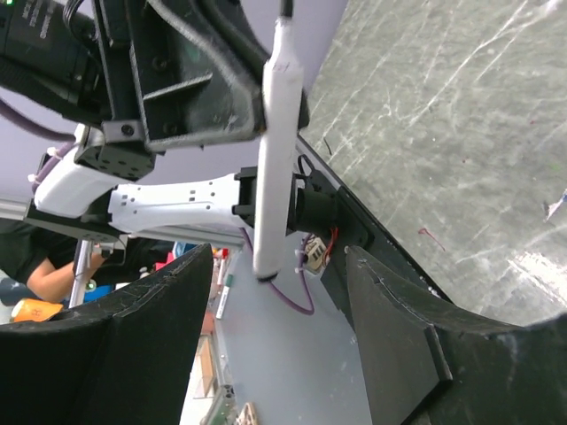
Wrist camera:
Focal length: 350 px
- Which of the spot at (427, 27) or the spot at (79, 52) is the shorter distance from the camera? Reply in plain English.
- Between the spot at (427, 27) and the spot at (79, 52), the one more in the foreground is the spot at (79, 52).
- Is the spot at (18, 286) out past 550 cm from the camera?
- No
- The spot at (498, 242) and the spot at (412, 41): which one is nearer to the camera? Reply in plain English.
- Between the spot at (498, 242) and the spot at (412, 41), the one closer to the camera is the spot at (498, 242).
- Assess if the spot at (423, 295) is at a larger distance from the camera than the spot at (421, 105).
- No
- Judging from the image, how far is the spot at (79, 52) from the spot at (423, 295)? No need to be exact. Reply in plain English.
- From the spot at (79, 52) to the spot at (423, 295) it is 23 cm.
